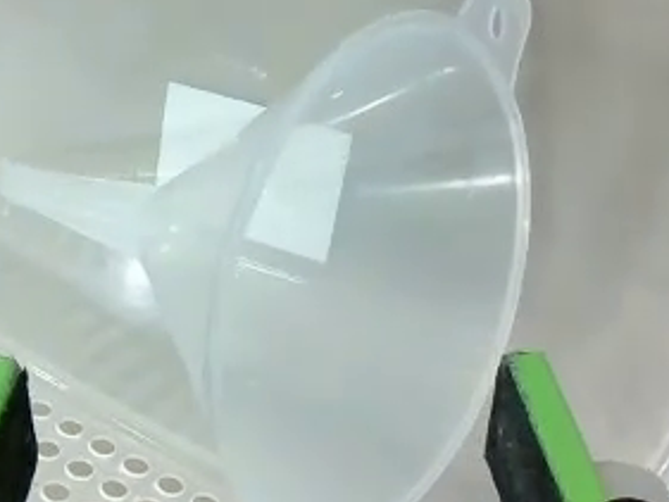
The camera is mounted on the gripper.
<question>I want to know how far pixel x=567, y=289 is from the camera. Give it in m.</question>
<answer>0.199 metres.</answer>
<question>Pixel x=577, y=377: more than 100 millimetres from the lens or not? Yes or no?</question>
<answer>Yes</answer>
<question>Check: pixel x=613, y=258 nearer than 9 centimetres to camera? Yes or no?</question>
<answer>No</answer>
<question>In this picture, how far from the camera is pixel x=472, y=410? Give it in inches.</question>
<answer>I'd estimate 8.0 inches.</answer>
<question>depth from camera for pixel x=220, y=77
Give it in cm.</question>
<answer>Somewhere near 21.0 centimetres.</answer>
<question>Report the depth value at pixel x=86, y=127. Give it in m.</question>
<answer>0.229 metres, roughly.</answer>
